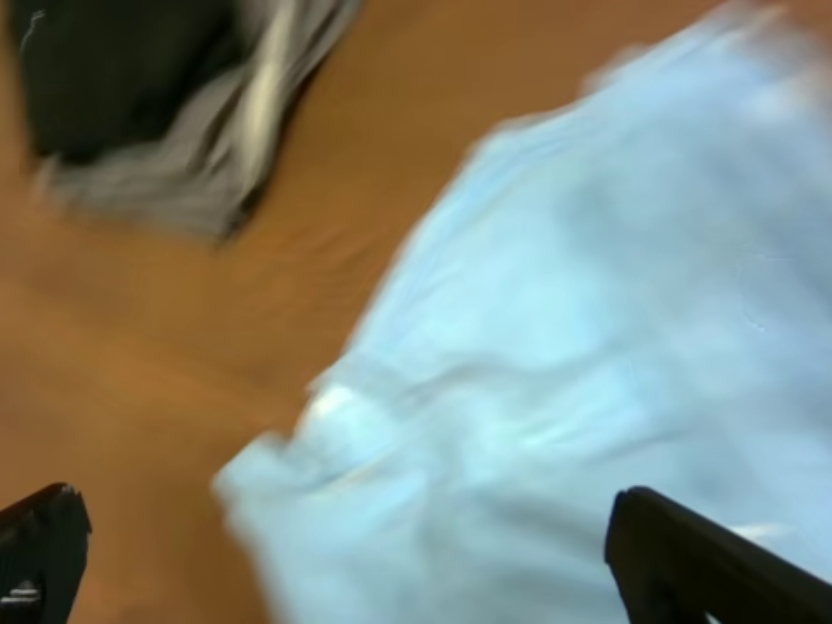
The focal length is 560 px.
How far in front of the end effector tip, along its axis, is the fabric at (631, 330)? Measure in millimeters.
192 millimetres.
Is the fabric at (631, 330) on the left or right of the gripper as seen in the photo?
Right.
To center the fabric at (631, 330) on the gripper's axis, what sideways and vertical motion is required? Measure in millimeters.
148 millimetres to the right; 60 millimetres down.
